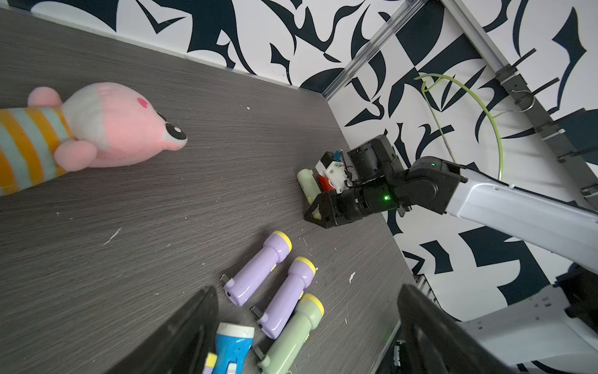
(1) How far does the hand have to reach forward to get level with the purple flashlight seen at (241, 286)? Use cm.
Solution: 14.3
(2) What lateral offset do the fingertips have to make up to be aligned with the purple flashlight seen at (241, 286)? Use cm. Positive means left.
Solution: 9.1
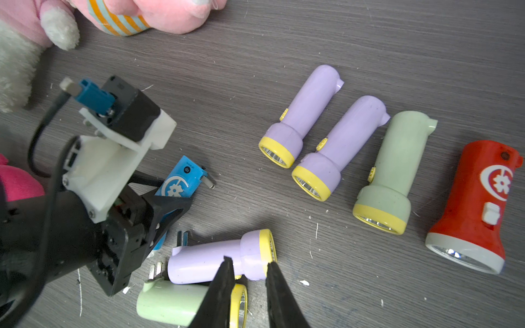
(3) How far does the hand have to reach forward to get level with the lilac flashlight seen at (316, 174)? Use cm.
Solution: 10.3
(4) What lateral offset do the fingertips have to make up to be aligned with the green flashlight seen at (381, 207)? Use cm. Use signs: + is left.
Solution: -12.1
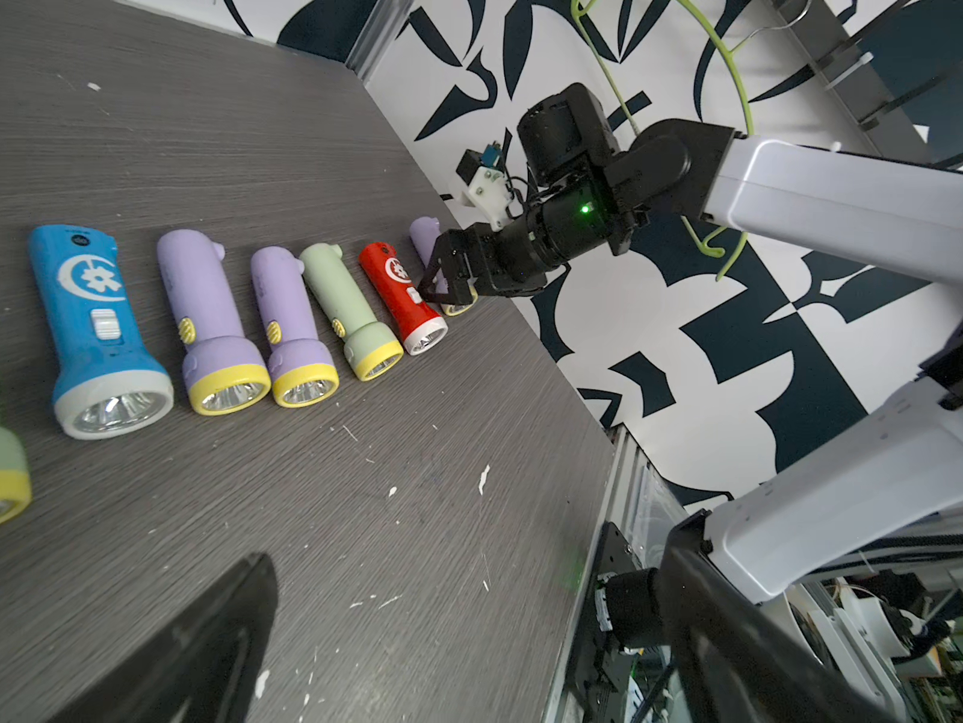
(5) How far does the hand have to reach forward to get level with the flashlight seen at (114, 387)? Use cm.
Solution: 10.9
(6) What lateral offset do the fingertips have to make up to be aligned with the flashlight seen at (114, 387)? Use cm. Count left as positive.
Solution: 17.3
